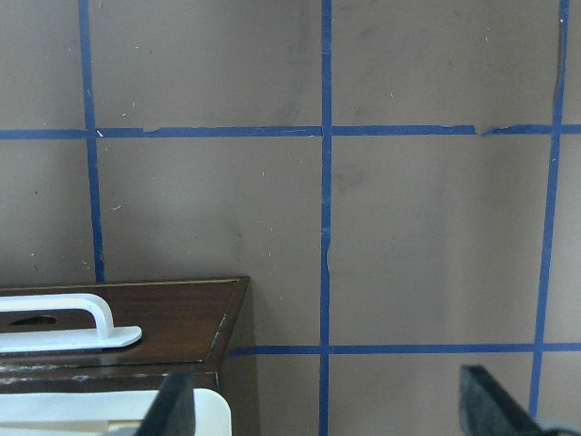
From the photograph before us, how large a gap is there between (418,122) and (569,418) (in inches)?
15.02

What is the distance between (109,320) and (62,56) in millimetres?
284

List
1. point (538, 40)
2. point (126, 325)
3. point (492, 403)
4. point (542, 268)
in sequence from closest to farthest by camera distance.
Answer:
point (492, 403)
point (126, 325)
point (538, 40)
point (542, 268)

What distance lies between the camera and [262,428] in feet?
1.638

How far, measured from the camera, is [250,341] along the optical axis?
483mm

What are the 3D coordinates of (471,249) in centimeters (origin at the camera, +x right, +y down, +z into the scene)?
(19.4, 3.3, 47.0)

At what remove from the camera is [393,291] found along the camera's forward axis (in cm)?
47.7

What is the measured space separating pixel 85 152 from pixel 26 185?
0.239 ft

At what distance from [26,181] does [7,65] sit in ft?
0.388

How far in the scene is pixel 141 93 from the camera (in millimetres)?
447

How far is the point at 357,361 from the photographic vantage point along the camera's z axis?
1.601 feet

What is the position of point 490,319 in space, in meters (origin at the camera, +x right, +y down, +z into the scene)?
(0.220, 0.112, 0.481)

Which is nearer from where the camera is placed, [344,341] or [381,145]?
[381,145]

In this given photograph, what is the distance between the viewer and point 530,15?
1.426 ft

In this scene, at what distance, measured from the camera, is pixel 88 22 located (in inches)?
17.18

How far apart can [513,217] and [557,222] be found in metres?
0.048

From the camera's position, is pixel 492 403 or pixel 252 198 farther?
pixel 252 198

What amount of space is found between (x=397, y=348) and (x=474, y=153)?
0.226 metres

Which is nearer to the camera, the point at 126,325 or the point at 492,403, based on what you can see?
the point at 492,403

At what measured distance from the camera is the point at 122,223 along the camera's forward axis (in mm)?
467

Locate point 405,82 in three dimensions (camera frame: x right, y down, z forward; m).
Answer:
(0.117, -0.138, 0.445)

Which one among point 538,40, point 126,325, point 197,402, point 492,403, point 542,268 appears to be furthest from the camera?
point 542,268

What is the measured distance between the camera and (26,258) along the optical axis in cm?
47.2
